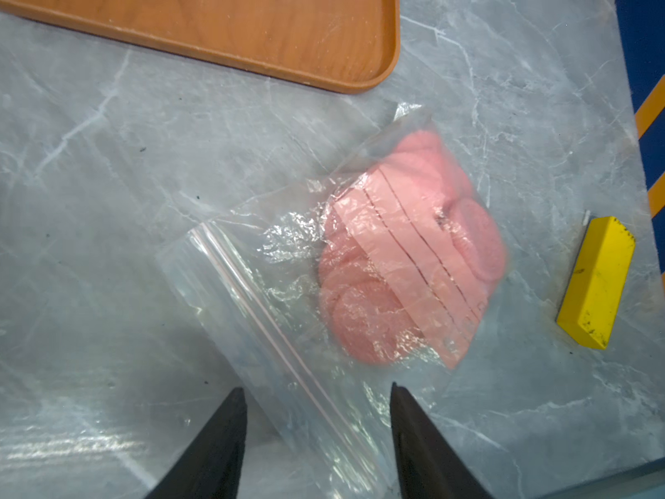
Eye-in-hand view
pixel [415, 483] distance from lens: 0.080 metres
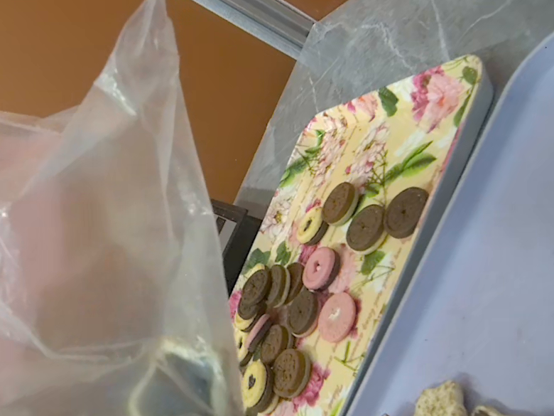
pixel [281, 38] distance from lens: 0.731 metres
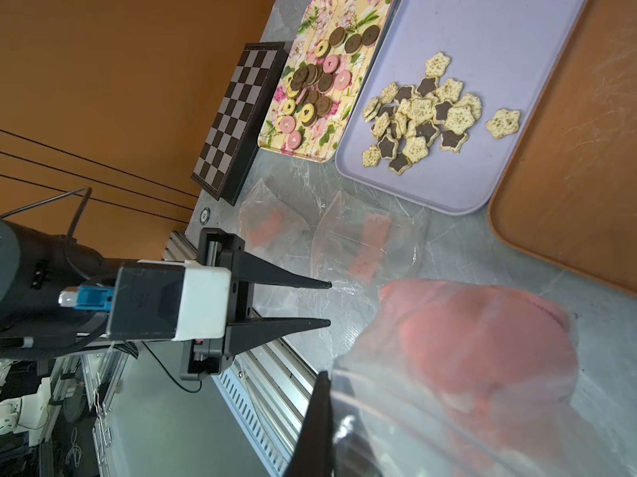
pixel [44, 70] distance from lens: 0.498 metres
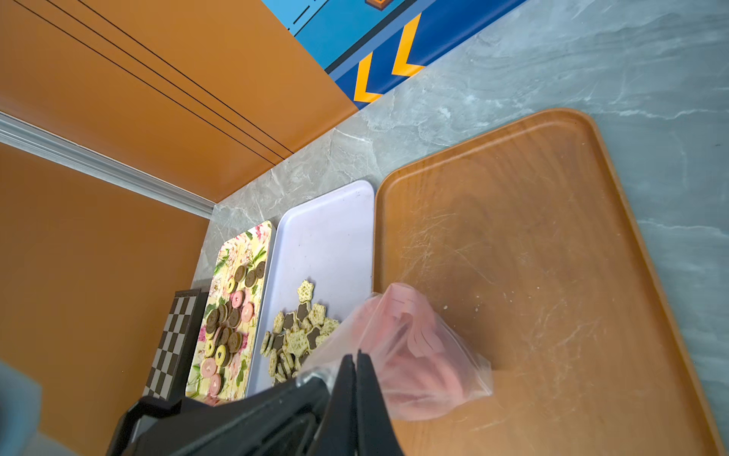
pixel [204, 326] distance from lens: 0.534 metres
